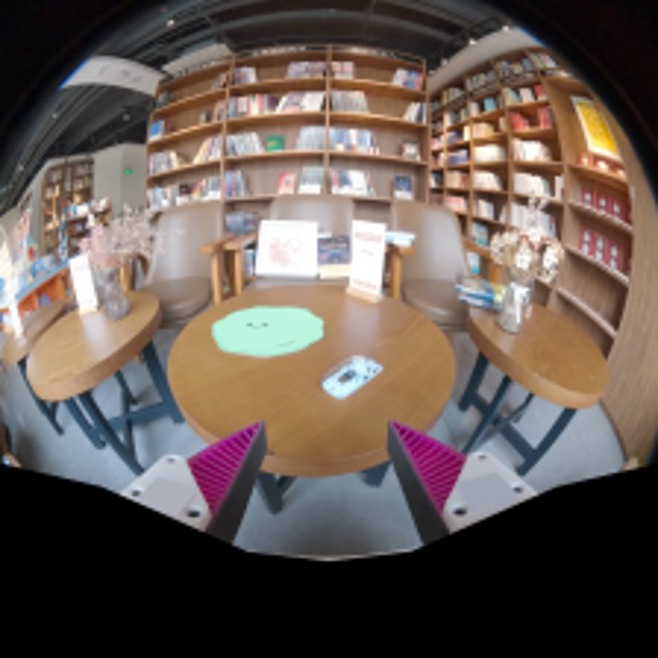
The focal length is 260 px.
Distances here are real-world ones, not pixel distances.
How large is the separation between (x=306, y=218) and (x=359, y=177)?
1.010m

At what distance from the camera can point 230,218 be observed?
2.053 m

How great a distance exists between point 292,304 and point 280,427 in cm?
40.9

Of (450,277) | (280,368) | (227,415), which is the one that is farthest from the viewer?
(450,277)

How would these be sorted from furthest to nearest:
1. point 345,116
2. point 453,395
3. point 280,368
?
point 345,116 → point 453,395 → point 280,368

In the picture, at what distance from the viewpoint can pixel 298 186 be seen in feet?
6.962

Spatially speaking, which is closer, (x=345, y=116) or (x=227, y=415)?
(x=227, y=415)

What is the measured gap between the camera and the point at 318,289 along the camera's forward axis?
2.582 ft

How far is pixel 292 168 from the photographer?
6.719 feet

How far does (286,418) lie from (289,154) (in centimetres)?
216.3

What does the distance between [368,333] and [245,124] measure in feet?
7.610

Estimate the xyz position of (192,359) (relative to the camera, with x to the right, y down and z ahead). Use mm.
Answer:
(-267, 62, 448)

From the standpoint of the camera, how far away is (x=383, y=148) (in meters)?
1.981

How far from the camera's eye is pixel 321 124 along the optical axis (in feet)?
5.894

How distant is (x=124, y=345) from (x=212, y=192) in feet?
6.499

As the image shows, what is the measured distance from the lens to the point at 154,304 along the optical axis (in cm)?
66.8

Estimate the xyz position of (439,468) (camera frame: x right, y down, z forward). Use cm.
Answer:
(4.9, 6.3, 9.4)

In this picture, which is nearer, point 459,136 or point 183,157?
point 183,157

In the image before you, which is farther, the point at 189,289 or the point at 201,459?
the point at 189,289

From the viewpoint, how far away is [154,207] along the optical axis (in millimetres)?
1846

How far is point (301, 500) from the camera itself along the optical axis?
2.224 ft

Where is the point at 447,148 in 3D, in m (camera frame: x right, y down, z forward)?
(1.864, -2.825, 2.952)

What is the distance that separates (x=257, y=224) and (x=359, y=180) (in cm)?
98.1
